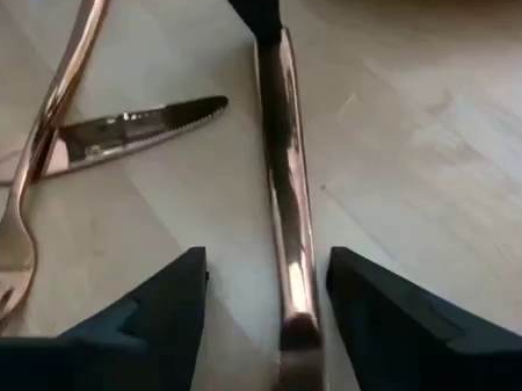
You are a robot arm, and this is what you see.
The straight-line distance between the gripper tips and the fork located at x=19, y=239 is 0.08 m.
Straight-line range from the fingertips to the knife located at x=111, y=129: 0.07 m.
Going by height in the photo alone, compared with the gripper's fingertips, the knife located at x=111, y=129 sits higher.
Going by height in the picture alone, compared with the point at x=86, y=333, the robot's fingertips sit higher.
